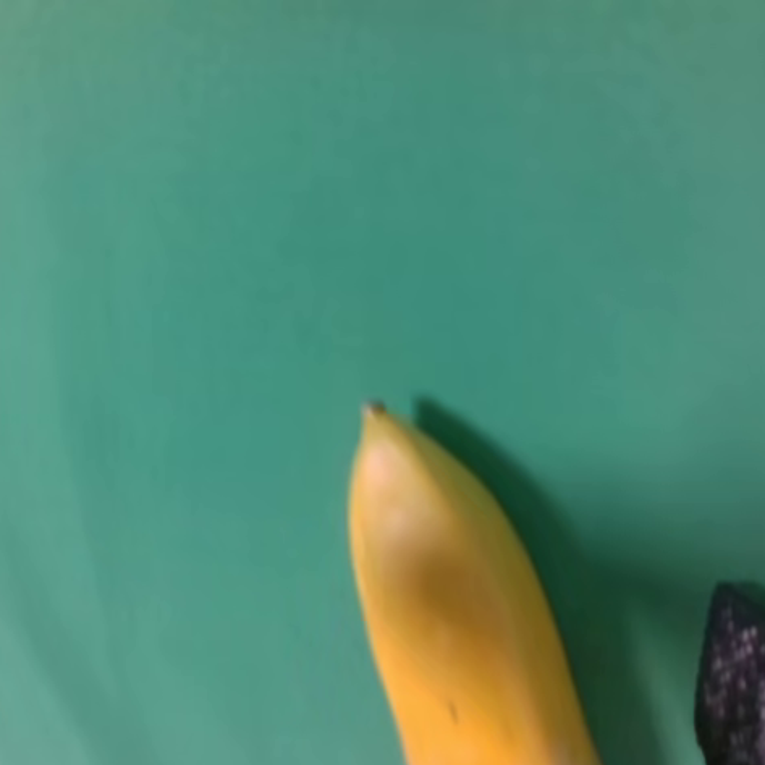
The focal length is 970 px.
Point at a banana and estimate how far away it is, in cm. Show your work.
Pixel: (464, 639)
Opposite edges: (365, 629), (534, 573)
Size in pixels = √((534 − 365)² + (629 − 573)²) = 178 px
Physical size ≈ 3.1 cm
Distance = focal length × physical size / size in pixels = 970 × 3.1 / 178 = 16.9 cm
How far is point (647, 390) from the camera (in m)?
0.167
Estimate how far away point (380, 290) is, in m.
0.180
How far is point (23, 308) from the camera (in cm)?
21.4
